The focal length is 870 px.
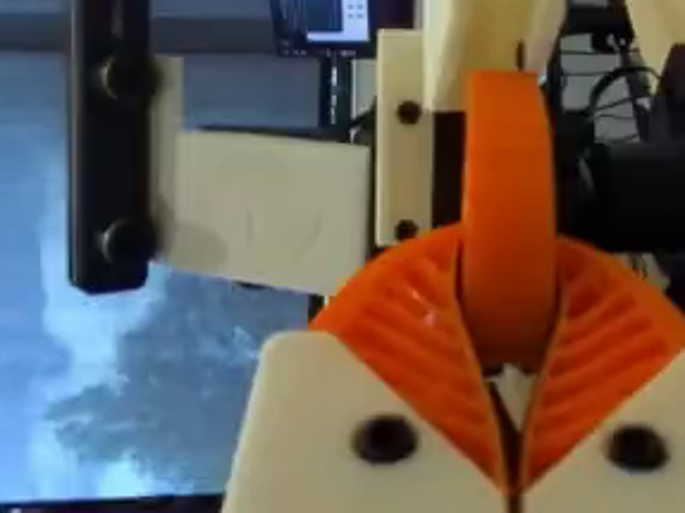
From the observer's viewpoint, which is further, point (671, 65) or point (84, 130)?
point (671, 65)

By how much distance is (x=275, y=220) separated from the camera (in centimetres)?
33.1

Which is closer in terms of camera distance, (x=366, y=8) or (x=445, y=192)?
(x=445, y=192)

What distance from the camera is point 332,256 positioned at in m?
0.32

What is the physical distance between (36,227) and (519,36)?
2.25 metres

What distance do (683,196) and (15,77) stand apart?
242.6 centimetres

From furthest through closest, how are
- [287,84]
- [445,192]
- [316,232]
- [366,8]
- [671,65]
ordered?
1. [287,84]
2. [366,8]
3. [671,65]
4. [316,232]
5. [445,192]

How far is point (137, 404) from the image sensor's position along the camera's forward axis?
2113 mm

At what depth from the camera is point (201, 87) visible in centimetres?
261.4

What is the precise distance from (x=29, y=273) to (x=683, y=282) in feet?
6.62

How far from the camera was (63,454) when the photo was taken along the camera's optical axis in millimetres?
2062

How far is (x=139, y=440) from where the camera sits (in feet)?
6.80

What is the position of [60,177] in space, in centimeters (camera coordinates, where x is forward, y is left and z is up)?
(240.6, 71.4, 20.9)

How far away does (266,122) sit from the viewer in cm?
255.7

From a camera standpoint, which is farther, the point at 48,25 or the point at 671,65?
the point at 48,25

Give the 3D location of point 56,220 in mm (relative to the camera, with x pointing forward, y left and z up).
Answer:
(2342, 704, 94)

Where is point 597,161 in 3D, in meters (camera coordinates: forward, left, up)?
(0.441, -0.133, 0.050)

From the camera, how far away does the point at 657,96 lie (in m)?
0.52

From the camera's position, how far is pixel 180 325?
2204mm

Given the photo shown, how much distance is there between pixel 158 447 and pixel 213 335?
285 millimetres

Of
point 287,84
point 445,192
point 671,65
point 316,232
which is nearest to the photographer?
point 445,192

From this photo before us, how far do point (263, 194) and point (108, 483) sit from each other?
183.1 centimetres

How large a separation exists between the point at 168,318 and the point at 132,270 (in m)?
1.89
